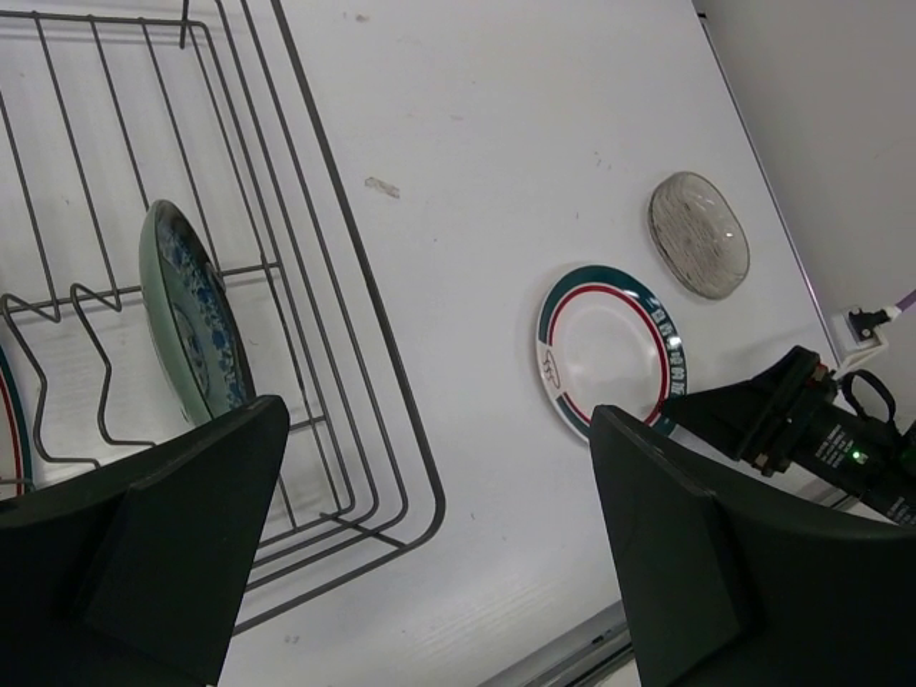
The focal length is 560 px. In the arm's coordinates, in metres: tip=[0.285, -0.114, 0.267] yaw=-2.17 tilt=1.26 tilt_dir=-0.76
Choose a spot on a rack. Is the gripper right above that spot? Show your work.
Rack: at (132, 110)
Spot straight below the gripper: (268, 488)
Error right in the image ~ -0.123 m
Error up in the image ~ 0.248 m
Image right, in the arm's axes = (cos(yaw), sin(yaw)) = (cos(-2.17), sin(-2.17)) = (-0.564, -0.826)
Image up, in the arm's axes = (-sin(yaw), cos(yaw)) = (0.826, -0.564)
Move = error right * image right + error up * image up = -0.123 * (-0.564, -0.826) + 0.248 * (0.826, -0.564) = (0.274, -0.038) m
Goal = tip + move = (0.285, -0.114) + (0.274, -0.038) = (0.559, -0.152) m
Distance to move = sqrt(0.274**2 + (-0.038)**2) = 0.277 m
Lined up (within 0.02 m)? 0.277 >= 0.02, so no
